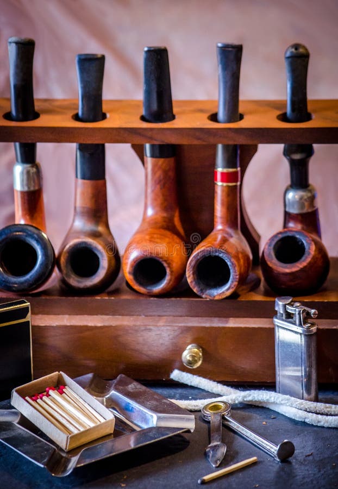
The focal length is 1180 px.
Range to the tobacco pipe at pixel (x=225, y=234), in centimeters? 65.3 cm
Distance of the tobacco pipe at pixel (x=225, y=234) relative to the open matchbox tray at pixel (x=48, y=425), in centimeters? 14.9 cm
Work out how far the light brown pipe at pixel (x=157, y=234) is from the camera's viewpoint. Answer in centimeters. 65.1 cm
How far away from the viewer does the chrome pipe lighter at pixel (x=295, y=350) sit, in centimeters? 61.3 cm
For this image, determine the depth of the wooden match stick at pixel (x=227, y=470). Answer in centimeters. 57.0 cm
